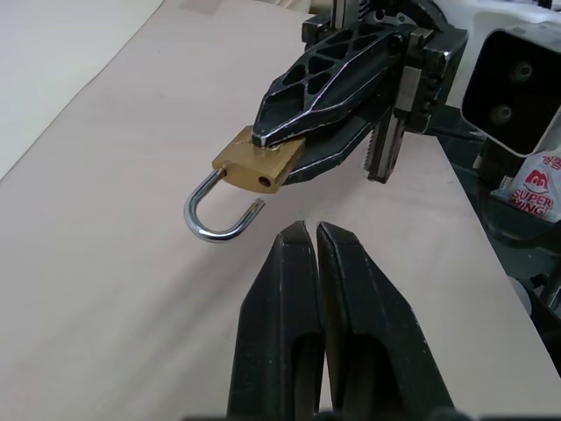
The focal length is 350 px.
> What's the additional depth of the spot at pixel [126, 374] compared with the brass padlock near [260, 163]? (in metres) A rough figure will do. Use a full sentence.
From the camera, the spot at pixel [126, 374] is more distant than the brass padlock near [260, 163] by 0.07 m.
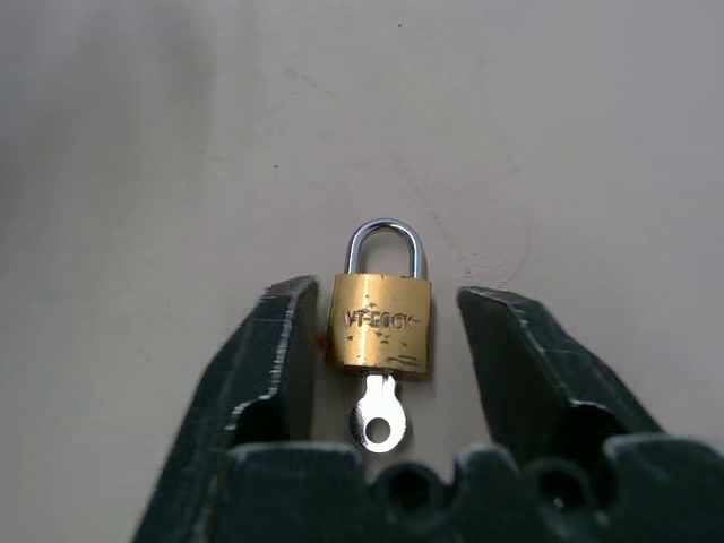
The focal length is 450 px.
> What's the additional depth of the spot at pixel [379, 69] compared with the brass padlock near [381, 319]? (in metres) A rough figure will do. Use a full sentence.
From the camera, the spot at pixel [379, 69] is more distant than the brass padlock near [381, 319] by 0.04 m.
